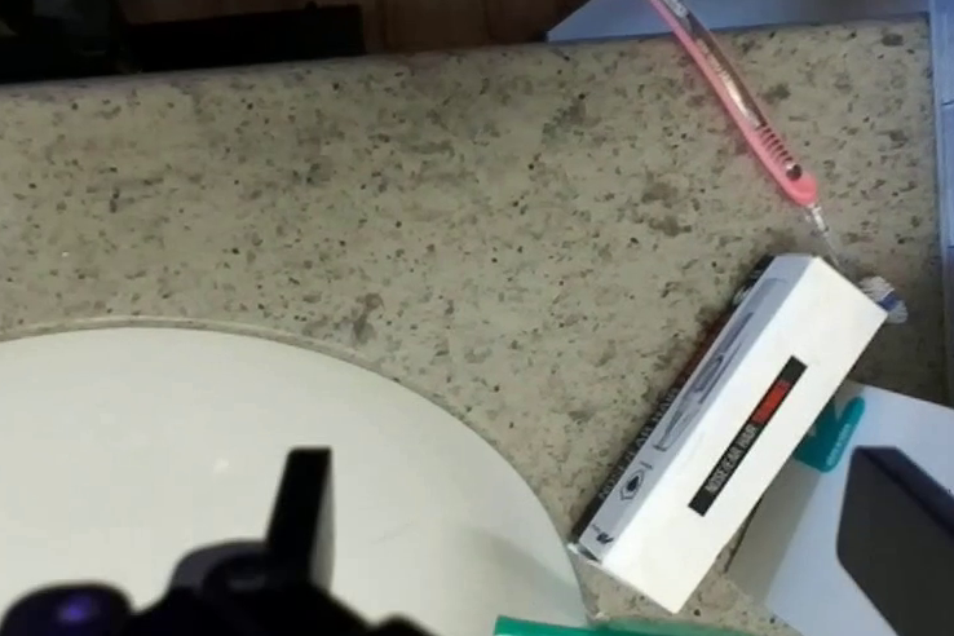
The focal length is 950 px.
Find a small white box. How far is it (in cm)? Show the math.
Position in the image: (729, 437)
Endpoints: (619, 583), (840, 273)
Span in the image = √((840 − 619)² + (583 − 273)²) = 381 px
Real span ≈ 16.0 cm
Distance from the camera = focal length × real span ÷ span in the image = 950 × 16.0 ÷ 381 = 39.9 cm
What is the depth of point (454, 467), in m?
0.43
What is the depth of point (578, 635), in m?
0.43
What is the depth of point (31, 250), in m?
0.38
